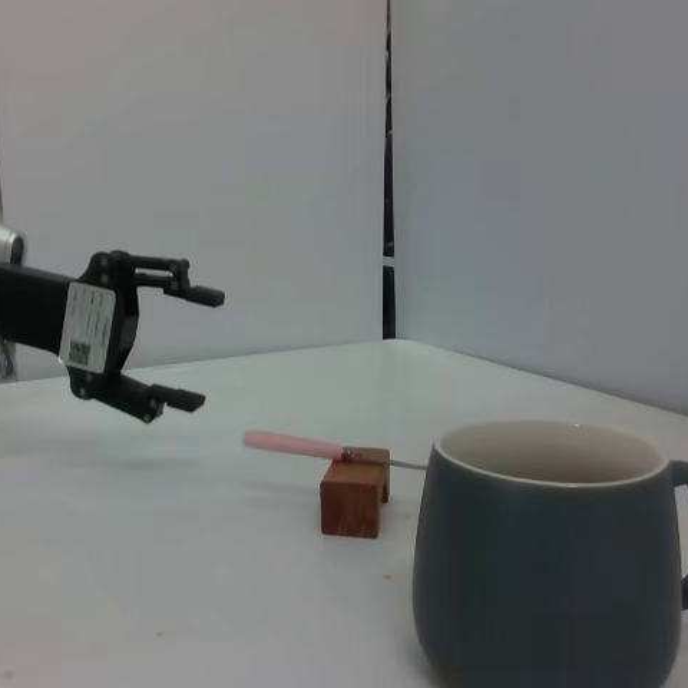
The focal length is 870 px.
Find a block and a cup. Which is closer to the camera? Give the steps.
Block: pixel (354, 488), depth ≈ 44.3 cm
Cup: pixel (549, 586), depth ≈ 27.8 cm
Comparison: 27.8 < 44.3
Answer: cup
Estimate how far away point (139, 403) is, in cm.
52.3
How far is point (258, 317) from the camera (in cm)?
92.0
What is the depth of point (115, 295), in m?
0.504
